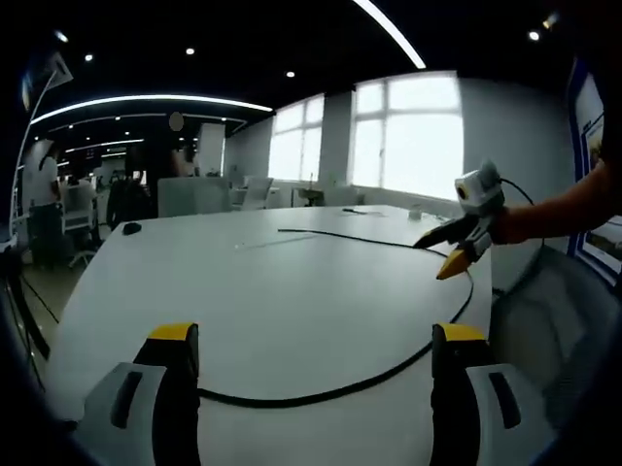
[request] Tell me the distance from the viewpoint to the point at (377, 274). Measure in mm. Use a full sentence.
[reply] The camera is separated from the point at (377, 274) by 439 mm.
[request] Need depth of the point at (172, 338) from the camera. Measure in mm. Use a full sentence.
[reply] The distance between the lens and the point at (172, 338) is 69 mm.
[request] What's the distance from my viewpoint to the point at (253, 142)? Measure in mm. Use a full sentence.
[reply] The range from the camera to the point at (253, 142) is 5295 mm.
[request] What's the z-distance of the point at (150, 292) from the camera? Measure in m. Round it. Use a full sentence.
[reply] The camera sees the point at (150, 292) at a depth of 0.27 m.
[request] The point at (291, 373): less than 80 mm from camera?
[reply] No
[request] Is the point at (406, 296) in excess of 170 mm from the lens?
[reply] Yes
